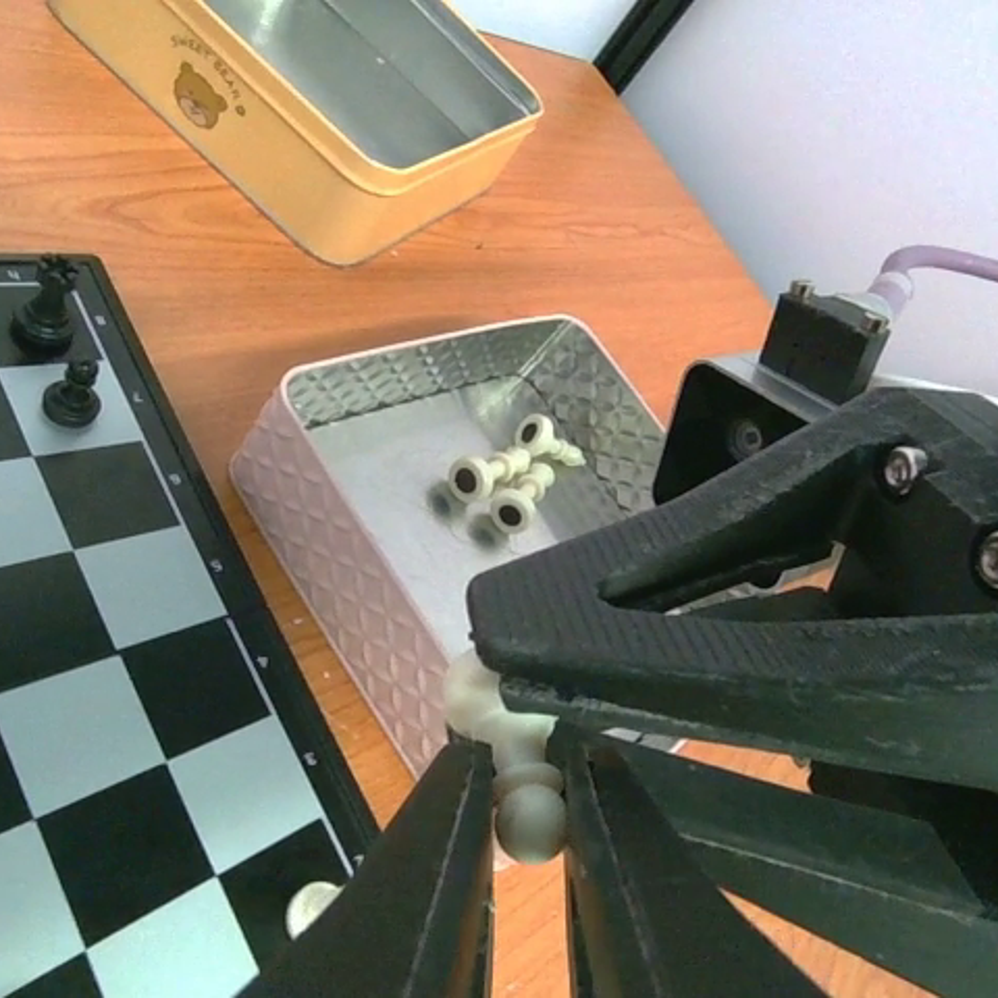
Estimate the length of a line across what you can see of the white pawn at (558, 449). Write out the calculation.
Real size ≈ 3.4 cm
Edges: (523, 424), (580, 465)
Size in the image = √((580 − 523)² + (465 − 424)²) = 70 px
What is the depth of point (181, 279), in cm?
31.9
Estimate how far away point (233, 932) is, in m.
0.20
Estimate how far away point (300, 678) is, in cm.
24.4
